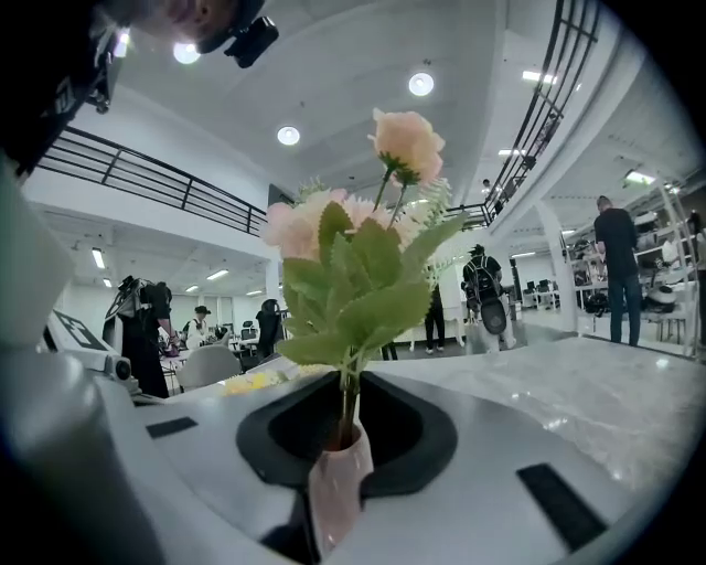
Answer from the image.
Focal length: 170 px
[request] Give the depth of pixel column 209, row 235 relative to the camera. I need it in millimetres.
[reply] 2398mm
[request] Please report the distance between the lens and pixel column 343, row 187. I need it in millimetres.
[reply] 6056mm
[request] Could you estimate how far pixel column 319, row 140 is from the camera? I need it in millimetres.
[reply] 3876mm
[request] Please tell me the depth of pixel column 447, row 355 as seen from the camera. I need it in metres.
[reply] 2.452m
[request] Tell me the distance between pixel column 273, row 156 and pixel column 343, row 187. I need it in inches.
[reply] 116.6in
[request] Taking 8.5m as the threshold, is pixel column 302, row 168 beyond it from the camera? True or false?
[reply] false
